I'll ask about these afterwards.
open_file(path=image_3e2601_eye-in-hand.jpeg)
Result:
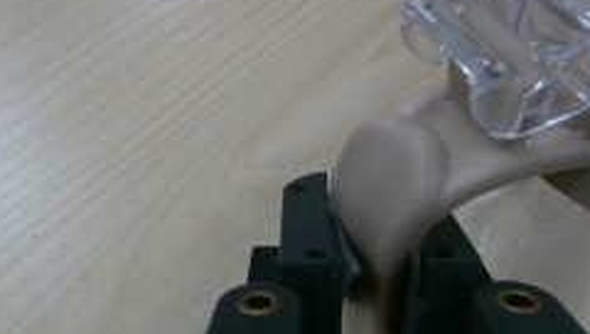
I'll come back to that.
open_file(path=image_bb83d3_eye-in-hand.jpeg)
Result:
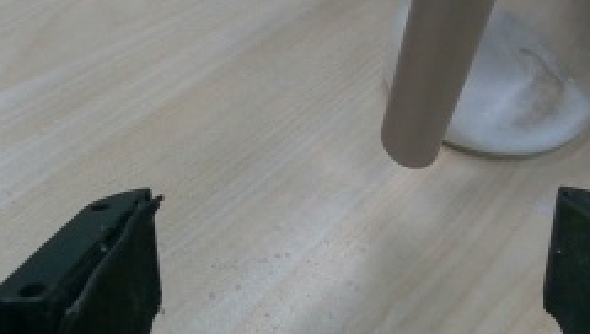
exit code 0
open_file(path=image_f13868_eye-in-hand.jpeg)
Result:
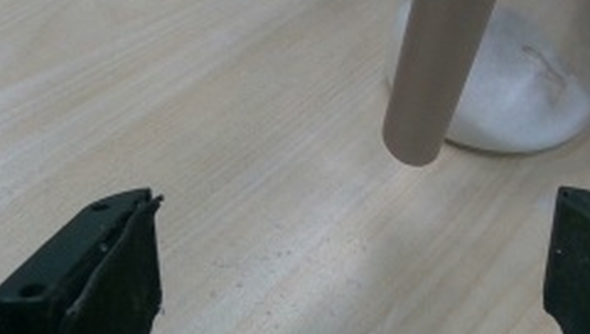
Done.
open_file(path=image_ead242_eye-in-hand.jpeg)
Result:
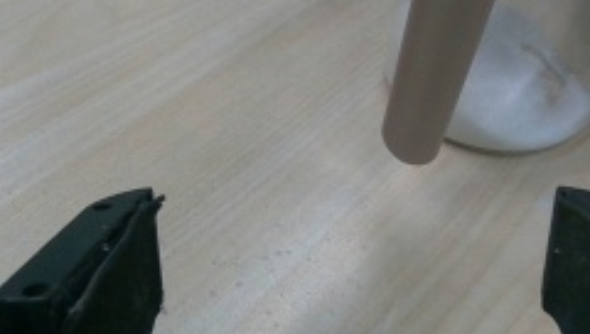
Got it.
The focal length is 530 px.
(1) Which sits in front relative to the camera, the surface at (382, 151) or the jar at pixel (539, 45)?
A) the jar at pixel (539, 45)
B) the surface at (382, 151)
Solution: A)
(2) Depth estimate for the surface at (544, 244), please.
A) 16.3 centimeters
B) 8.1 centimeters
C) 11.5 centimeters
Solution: A)
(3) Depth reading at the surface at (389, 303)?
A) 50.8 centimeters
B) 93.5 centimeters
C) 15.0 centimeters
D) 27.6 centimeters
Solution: C)
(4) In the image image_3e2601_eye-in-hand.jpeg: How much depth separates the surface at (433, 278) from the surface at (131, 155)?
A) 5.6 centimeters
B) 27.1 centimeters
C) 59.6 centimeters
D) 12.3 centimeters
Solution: D)
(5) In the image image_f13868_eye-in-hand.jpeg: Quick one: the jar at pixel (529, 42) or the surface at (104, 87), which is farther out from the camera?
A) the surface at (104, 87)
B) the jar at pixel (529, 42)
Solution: A)
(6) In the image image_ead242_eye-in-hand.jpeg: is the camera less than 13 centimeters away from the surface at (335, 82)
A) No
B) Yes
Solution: A)
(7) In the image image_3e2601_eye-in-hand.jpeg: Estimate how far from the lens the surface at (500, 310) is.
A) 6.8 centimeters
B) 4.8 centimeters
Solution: A)
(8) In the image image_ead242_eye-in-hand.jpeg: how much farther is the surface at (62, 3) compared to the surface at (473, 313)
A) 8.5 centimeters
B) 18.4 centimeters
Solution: A)
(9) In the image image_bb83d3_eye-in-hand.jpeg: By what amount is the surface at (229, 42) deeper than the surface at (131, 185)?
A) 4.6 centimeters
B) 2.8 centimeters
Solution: A)
